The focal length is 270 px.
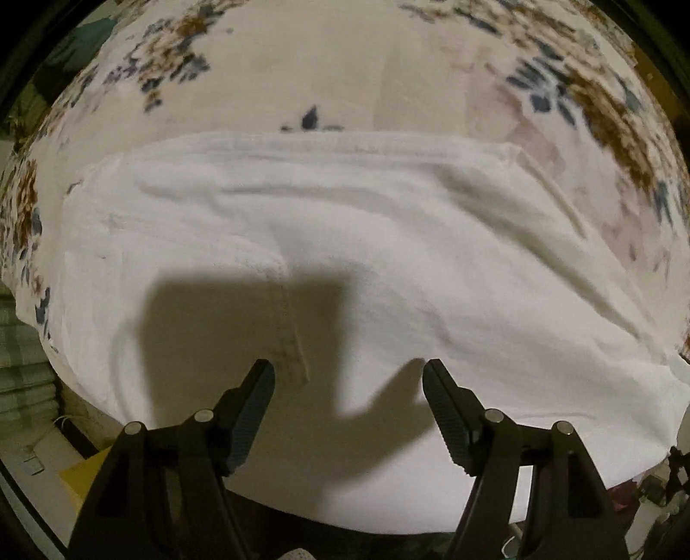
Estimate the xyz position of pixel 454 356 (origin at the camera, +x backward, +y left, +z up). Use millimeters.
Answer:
(-112, -49, -29)

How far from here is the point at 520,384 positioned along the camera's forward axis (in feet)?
0.354

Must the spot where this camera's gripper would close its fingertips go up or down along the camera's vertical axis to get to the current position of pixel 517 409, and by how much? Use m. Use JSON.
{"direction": "down", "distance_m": 0.026}

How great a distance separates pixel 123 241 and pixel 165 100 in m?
0.102

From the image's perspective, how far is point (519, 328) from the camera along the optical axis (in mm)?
105

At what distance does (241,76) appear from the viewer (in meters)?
0.111

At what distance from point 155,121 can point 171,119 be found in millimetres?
16

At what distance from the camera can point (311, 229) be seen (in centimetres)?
11.0

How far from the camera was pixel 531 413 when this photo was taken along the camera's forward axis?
10.6cm

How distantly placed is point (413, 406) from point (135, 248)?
170mm

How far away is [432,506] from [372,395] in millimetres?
79

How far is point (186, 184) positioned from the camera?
0.362 feet

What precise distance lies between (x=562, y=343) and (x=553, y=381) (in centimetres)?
2.1

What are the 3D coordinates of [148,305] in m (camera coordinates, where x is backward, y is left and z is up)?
(-0.116, 0.107, -0.007)

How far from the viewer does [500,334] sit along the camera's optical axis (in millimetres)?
107

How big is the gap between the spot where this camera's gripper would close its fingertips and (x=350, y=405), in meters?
0.024

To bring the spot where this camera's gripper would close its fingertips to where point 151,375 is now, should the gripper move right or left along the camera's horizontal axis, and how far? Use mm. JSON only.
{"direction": "left", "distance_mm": 109}

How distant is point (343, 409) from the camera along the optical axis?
4.45 inches

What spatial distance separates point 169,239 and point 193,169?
3.8 cm

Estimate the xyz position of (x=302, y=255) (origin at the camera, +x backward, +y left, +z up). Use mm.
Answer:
(-112, 19, 16)

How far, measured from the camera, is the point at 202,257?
0.375 feet

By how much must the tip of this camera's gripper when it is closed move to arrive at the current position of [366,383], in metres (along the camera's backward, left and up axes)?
(0.017, -0.009, -0.006)
